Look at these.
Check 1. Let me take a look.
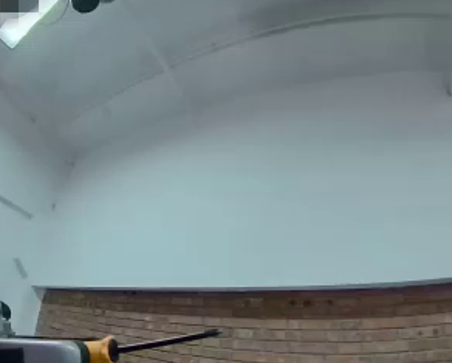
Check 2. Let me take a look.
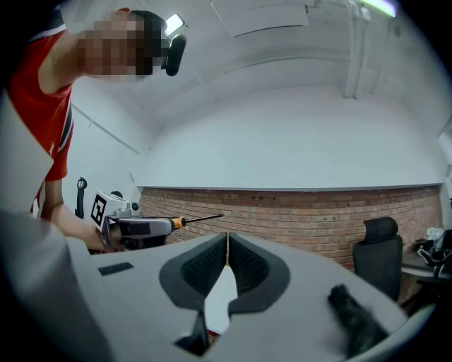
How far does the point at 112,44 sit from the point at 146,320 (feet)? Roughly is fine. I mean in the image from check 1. 7 ft.
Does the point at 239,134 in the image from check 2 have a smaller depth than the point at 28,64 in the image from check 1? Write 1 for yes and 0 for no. 1
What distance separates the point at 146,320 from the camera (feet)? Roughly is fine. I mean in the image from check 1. 4 ft.
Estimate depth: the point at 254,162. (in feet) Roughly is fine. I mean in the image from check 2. 3 ft.
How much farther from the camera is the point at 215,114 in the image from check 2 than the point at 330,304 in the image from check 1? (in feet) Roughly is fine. 2 ft.
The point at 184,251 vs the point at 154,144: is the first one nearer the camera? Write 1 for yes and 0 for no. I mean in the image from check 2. 1
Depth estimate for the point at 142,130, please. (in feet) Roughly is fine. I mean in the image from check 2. 7 ft.
